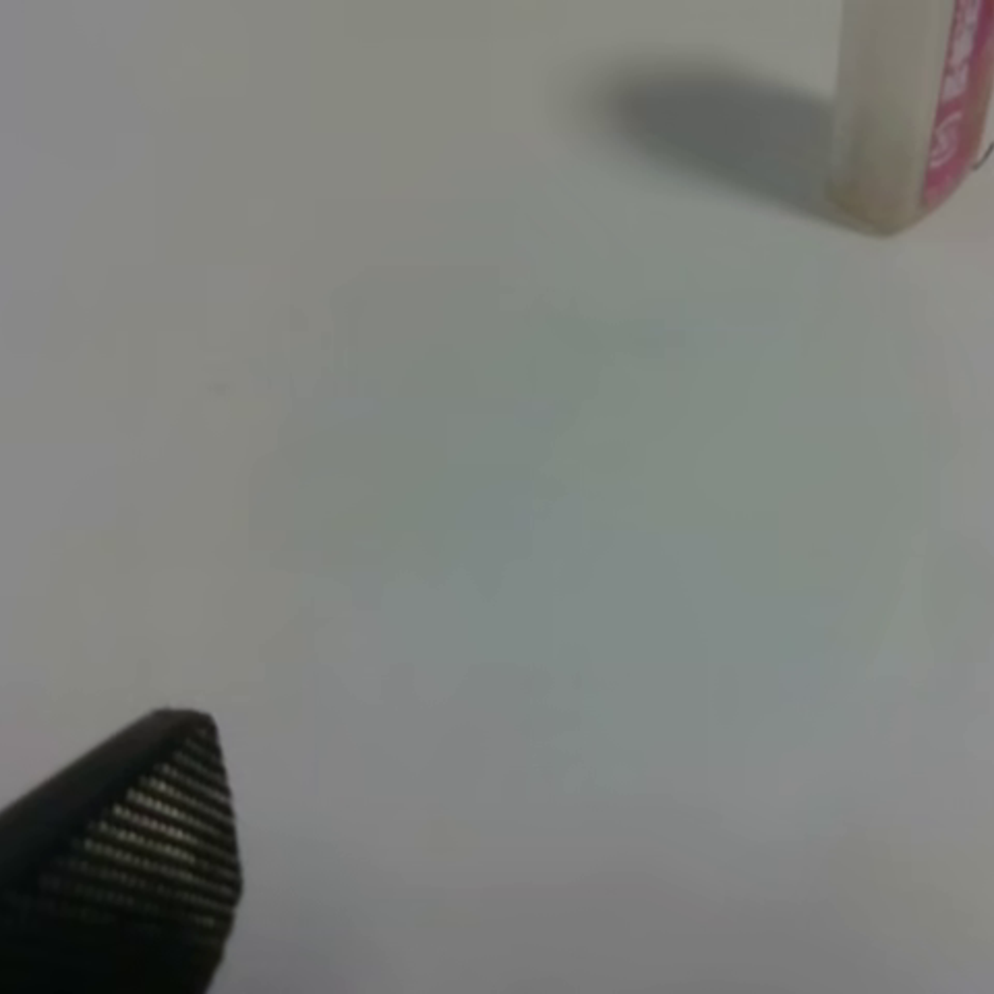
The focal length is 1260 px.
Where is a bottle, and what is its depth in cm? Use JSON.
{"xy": [916, 56], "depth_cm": 41.0}
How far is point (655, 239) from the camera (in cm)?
48.0
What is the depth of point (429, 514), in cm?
39.9
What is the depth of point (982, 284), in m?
0.454
